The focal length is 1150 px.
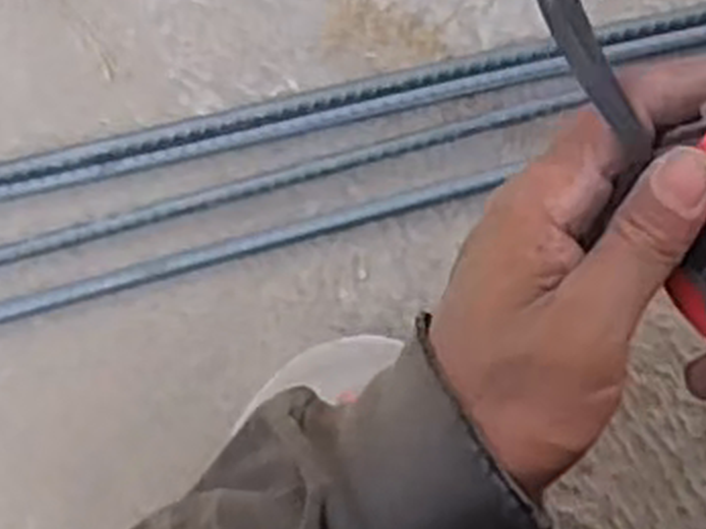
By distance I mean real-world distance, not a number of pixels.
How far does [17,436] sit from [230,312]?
11.2 cm

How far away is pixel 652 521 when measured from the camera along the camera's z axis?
52.8 cm

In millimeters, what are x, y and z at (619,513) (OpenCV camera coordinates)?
(124, 116, 528)

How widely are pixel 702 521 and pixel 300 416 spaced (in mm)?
262

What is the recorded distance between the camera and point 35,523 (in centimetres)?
55.3

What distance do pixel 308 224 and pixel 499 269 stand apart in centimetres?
22.0

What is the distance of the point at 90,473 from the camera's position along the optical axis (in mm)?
550

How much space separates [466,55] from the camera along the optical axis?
514mm

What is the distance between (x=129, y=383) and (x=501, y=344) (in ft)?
0.898

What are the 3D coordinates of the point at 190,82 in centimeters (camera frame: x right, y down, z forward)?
(-7.2, -8.2, 52.8)

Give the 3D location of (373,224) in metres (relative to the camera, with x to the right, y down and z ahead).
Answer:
(0.010, -0.018, 0.529)

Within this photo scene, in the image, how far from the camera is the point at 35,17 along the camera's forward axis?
532 mm

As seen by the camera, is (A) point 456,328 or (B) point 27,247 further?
(B) point 27,247

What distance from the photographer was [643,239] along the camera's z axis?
1.021 ft

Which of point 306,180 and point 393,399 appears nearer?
point 393,399

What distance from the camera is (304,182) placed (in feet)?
1.729

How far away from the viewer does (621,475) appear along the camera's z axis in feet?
1.734

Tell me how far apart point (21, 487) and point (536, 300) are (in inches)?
12.79

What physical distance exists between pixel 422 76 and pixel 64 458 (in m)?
0.239

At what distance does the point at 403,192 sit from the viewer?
1.724ft
